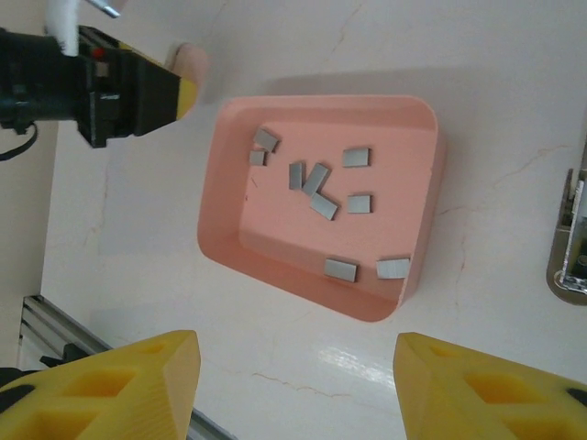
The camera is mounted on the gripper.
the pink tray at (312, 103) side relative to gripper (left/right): right
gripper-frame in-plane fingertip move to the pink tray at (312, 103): right by 1.1 centimeters / up by 3.3 centimeters
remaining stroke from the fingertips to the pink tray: 18.5 centimeters
